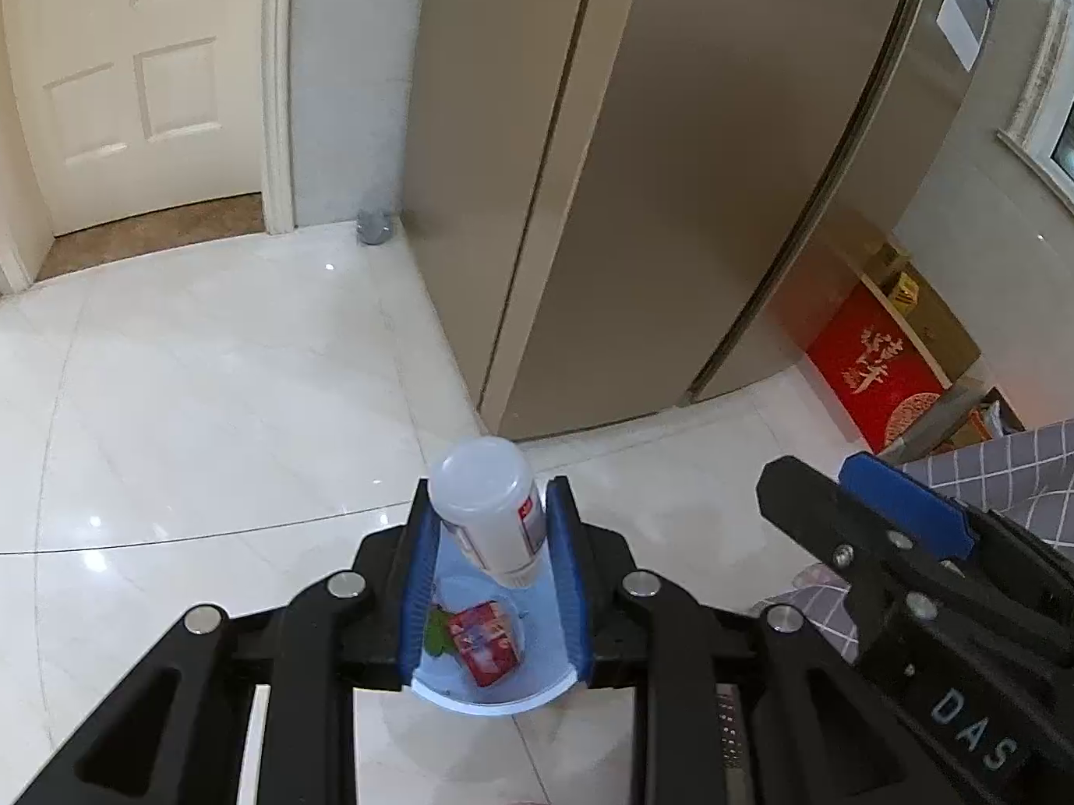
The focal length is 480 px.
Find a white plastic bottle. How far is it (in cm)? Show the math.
Location: (489, 515)
Endpoints: (456, 539), (536, 486)
Apparent size = √((536 − 456)² + (539 − 486)²) = 96 px
Physical size ≈ 2.3 cm
Distance = focal length × physical size / apparent size = 480 × 2.3 / 96 = 11.5 cm
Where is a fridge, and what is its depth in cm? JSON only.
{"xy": [681, 125], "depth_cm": 41.8}
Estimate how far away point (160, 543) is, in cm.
62.3
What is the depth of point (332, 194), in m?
1.15
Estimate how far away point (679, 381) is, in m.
0.88
